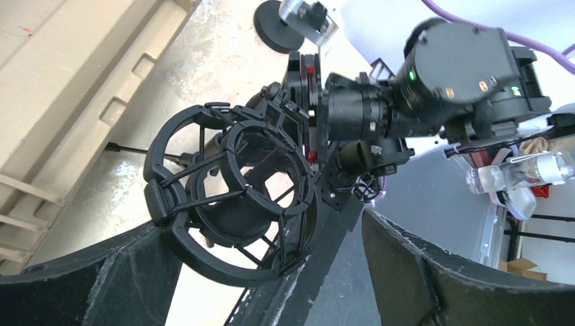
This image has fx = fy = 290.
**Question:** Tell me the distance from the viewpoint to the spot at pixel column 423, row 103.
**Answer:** About 20.7 cm

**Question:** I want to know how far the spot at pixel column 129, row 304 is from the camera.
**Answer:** About 9.0 cm

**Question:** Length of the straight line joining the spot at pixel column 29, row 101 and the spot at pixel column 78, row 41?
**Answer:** About 5.2 cm

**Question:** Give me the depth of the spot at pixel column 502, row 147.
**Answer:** About 78.3 cm

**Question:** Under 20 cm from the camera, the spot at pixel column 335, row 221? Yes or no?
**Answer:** No

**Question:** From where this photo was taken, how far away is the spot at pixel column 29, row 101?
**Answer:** About 17.6 cm

